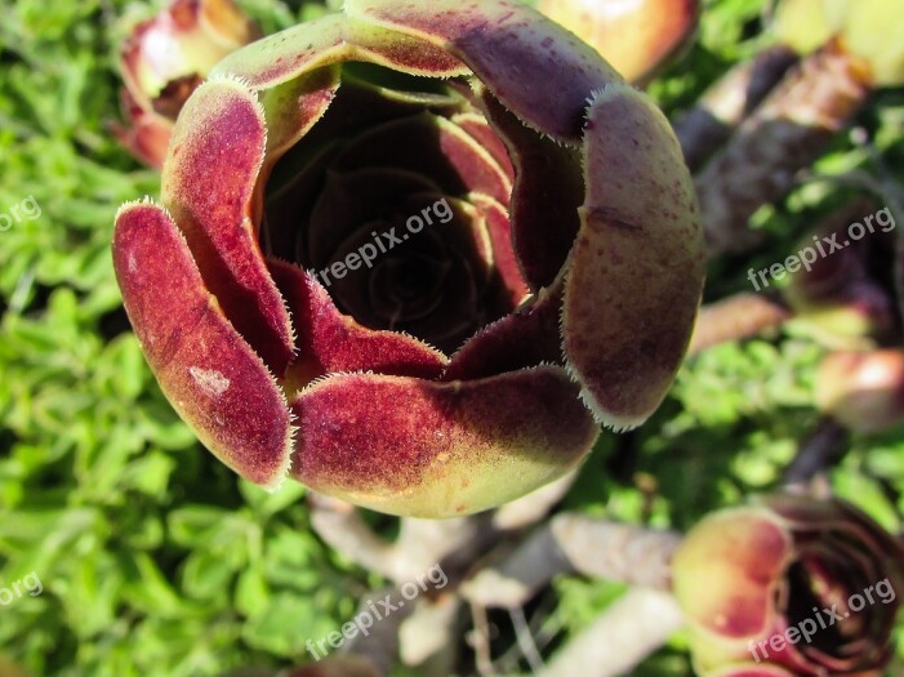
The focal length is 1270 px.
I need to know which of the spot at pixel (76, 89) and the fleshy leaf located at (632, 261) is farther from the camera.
The spot at pixel (76, 89).
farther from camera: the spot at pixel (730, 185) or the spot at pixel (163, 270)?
The spot at pixel (730, 185).
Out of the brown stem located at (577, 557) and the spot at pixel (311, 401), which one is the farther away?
The brown stem located at (577, 557).
